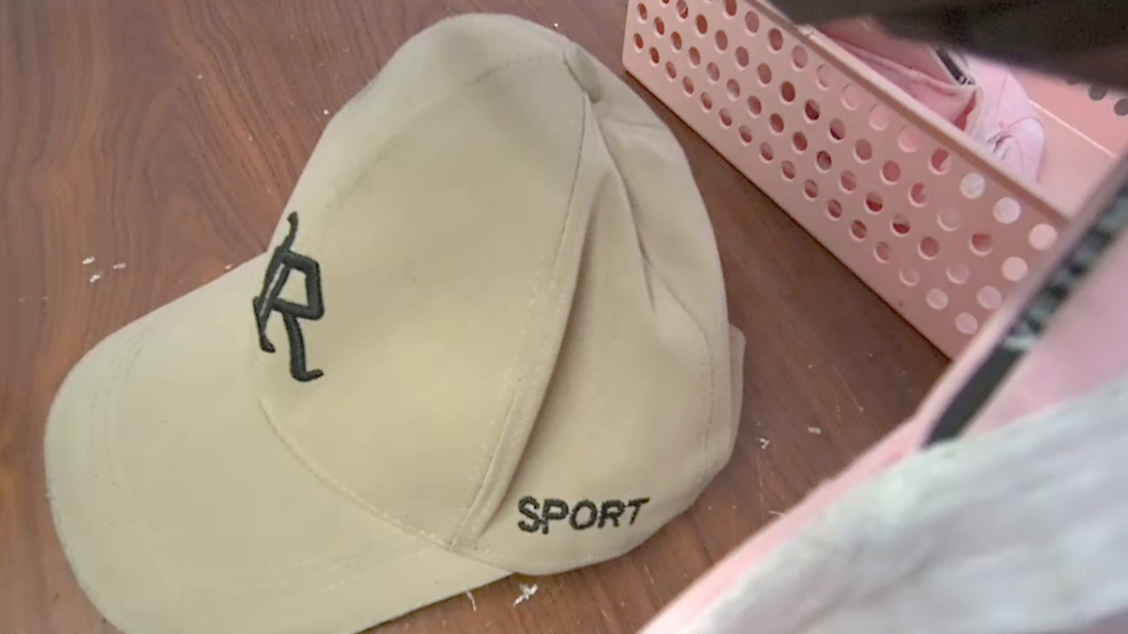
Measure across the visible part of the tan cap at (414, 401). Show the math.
True span ≈ 15.0 cm
Opposite edges: (266, 249), (577, 568)
Apparent span = √((577 - 266)² + (568 - 249)²) = 446 px
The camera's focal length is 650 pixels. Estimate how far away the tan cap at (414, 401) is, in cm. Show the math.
Depth = focal length × true span / apparent span = 650 × 15.0 / 446 = 21.9 cm
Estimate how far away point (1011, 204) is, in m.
0.240
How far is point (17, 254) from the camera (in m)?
0.317
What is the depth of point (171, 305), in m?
0.300
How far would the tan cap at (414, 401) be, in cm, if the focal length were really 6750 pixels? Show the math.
Depth = focal length × true span / apparent span = 6750 × 15.0 / 446 = 227.0 cm
